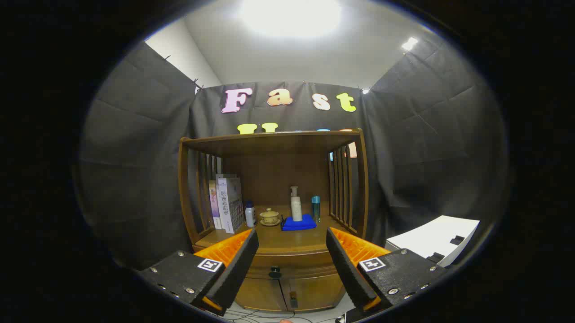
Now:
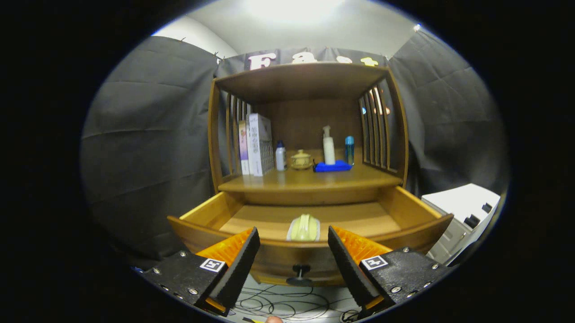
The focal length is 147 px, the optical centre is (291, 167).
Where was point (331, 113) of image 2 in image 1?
[300, 167]
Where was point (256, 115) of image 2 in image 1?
[224, 179]
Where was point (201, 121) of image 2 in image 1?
[174, 162]
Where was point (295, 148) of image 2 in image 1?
[264, 205]
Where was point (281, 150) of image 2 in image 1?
[250, 209]
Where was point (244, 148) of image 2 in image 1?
[215, 207]
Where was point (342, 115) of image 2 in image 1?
[310, 169]
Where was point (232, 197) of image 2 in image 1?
hidden
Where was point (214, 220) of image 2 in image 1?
hidden
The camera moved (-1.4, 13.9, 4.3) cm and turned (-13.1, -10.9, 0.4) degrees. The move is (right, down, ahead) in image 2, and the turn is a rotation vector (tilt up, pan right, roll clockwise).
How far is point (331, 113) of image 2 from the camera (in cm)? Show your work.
In image 1: (300, 167)
Lens distortion: too large to triangulate
Depth by eye ~ 63.8 cm
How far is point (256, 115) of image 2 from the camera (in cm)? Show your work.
In image 1: (224, 179)
Lens distortion: too large to triangulate
Depth by eye ~ 47.3 cm
